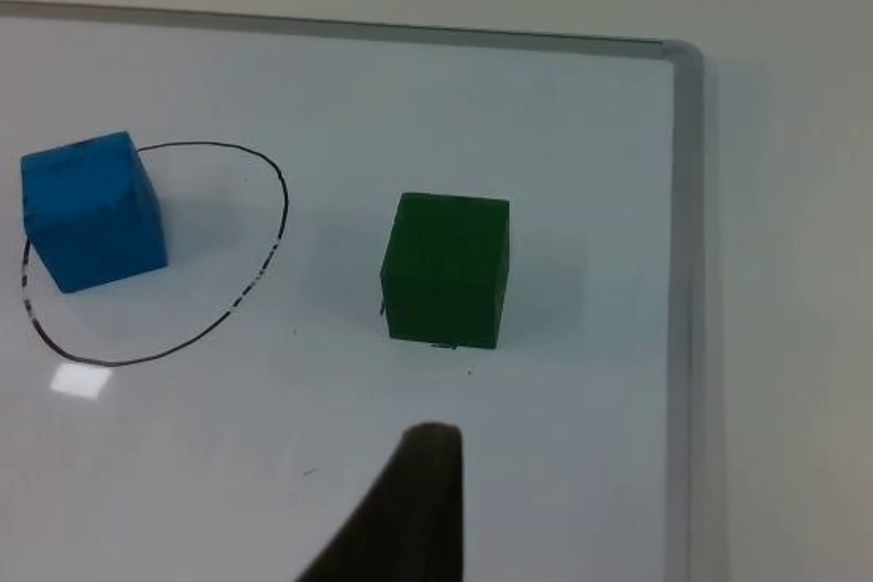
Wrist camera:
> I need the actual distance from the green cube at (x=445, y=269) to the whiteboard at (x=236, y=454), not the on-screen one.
A string stretched from the green cube at (x=445, y=269) to the whiteboard at (x=236, y=454) would measure 4.5 inches.
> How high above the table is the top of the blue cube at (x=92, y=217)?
The top of the blue cube at (x=92, y=217) is 2.0 inches above the table.
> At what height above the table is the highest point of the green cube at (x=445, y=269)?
Measured up from the table, the highest point of the green cube at (x=445, y=269) is at 2.1 inches.
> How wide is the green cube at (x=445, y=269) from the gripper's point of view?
To fit around the green cube at (x=445, y=269), the fingers should spread 2.0 inches.
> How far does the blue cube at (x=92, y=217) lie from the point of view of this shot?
The blue cube at (x=92, y=217) is at a depth of 16.8 inches.
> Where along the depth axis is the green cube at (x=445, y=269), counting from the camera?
The green cube at (x=445, y=269) sits 15.6 inches from the camera.
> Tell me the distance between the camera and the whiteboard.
Looking through the camera, the whiteboard is about 15.7 inches away.
